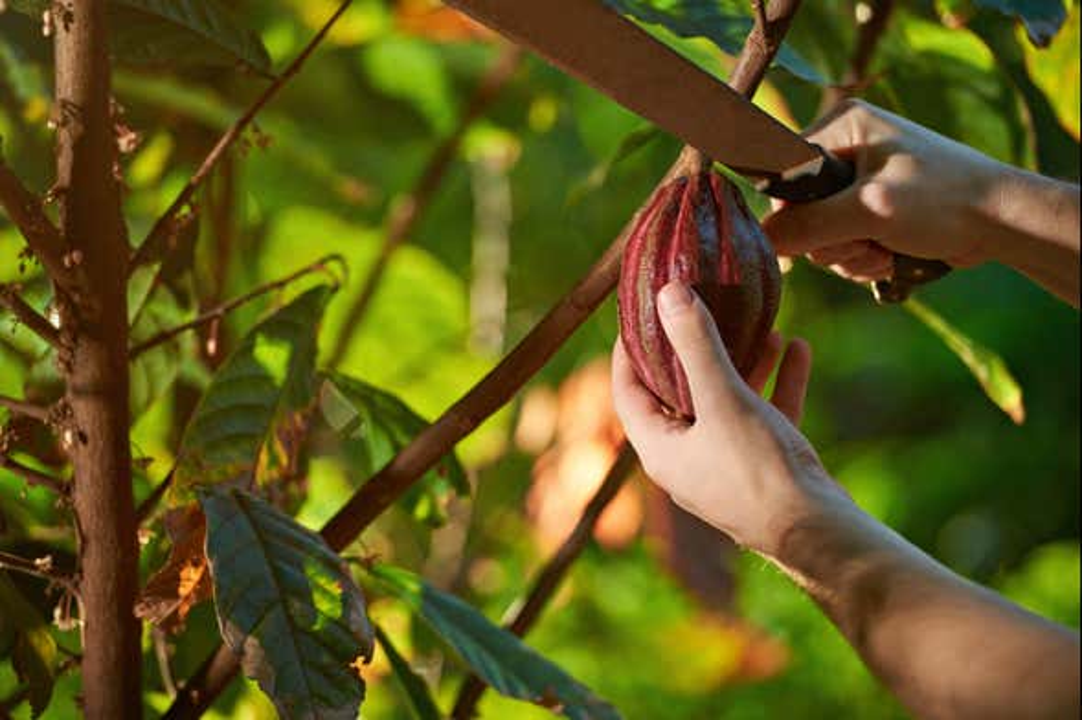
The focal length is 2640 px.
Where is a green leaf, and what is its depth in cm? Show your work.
Position in the image: (252, 393)
Endpoints: (188, 487), (327, 287)
Apparent span = sqrt((327 - 188)^2 + (487 - 287)^2) = 244 px
True span ≈ 14.0 cm
Distance from the camera = focal length * true span / apparent span = 2640 * 14.0 / 244 = 151.5 cm
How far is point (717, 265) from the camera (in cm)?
129.1
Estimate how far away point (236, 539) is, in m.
1.367
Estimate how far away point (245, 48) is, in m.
1.527
